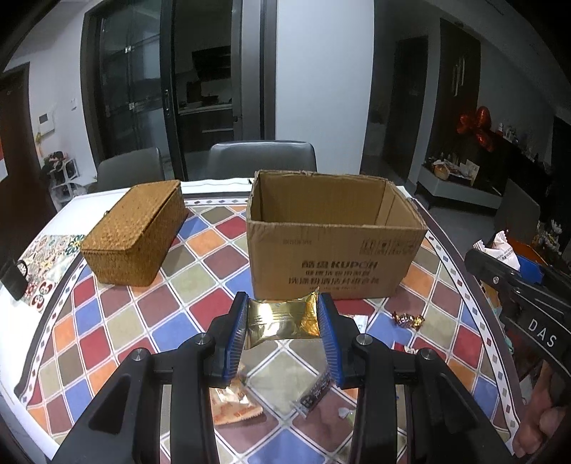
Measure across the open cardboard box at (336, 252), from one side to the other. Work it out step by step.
True size ~ 20.1 cm
Edges: (336, 174), (336, 299)
Size in pixels = 299 - 174 = 125 px
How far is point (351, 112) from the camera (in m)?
1.156
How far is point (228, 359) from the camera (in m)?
0.068
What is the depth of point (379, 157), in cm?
319.1
